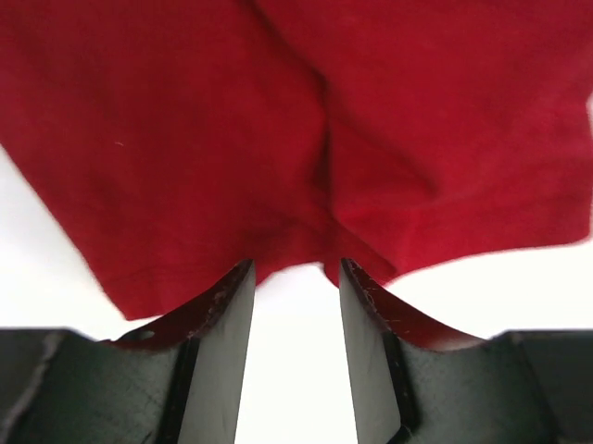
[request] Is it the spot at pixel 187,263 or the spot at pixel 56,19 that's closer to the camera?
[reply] the spot at pixel 56,19
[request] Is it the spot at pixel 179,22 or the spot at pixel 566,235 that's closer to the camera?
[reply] the spot at pixel 179,22
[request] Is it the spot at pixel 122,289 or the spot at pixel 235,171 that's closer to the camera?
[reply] the spot at pixel 235,171
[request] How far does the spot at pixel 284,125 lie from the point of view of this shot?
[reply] 5.2 inches
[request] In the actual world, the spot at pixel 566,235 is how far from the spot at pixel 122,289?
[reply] 8.2 inches
